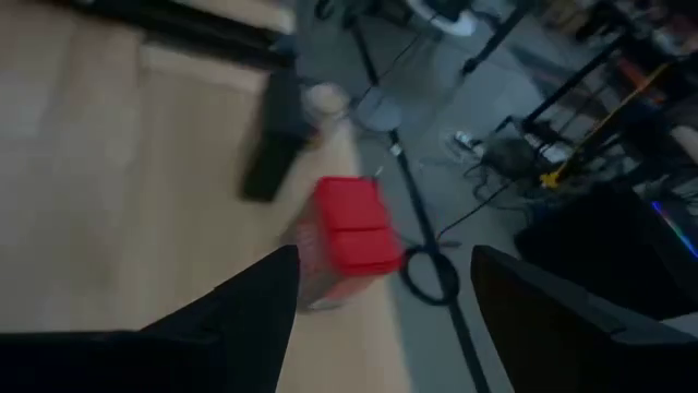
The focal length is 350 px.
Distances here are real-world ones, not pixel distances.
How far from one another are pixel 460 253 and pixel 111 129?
1585 mm

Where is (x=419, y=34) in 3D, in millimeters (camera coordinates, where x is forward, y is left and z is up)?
(2807, -532, 1304)

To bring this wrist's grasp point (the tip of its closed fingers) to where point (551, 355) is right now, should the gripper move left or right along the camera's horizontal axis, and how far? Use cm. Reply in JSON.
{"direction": "right", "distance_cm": 2.9}

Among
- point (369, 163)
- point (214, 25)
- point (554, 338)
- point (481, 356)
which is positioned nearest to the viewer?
point (554, 338)

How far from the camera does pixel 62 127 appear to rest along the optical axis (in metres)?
0.400

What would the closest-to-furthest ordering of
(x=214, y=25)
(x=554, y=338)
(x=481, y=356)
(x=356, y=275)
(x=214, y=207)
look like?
(x=554, y=338)
(x=356, y=275)
(x=214, y=207)
(x=214, y=25)
(x=481, y=356)

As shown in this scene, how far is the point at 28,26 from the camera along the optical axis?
1.477 ft

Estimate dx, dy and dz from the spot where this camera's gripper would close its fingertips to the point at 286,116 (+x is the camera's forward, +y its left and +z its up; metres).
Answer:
(0.126, 0.054, 0.073)

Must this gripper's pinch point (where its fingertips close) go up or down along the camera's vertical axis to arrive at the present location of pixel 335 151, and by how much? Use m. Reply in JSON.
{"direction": "up", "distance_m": 0.066}

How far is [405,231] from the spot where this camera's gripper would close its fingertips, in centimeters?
155.9

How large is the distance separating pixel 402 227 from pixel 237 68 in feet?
3.955

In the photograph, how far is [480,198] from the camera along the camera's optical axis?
6.786ft

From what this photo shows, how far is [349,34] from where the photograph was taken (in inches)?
96.09

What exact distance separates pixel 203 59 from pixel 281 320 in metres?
0.577

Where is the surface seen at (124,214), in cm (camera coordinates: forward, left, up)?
(23.5, 15.2, -1.0)

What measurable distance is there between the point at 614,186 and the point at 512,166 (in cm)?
64.3

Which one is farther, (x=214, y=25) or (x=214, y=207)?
(x=214, y=25)

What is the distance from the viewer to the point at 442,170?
2054 millimetres

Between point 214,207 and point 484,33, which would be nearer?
point 214,207

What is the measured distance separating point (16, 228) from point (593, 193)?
77.32 inches

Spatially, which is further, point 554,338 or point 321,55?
point 321,55

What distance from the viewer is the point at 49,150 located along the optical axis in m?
0.379

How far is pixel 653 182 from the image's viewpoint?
200.1 centimetres

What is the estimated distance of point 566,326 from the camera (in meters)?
0.065

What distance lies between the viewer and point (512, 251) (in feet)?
6.345

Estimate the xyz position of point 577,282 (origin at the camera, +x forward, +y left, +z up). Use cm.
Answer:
(170.7, -109.1, -40.4)

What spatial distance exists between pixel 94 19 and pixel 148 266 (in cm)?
47.6
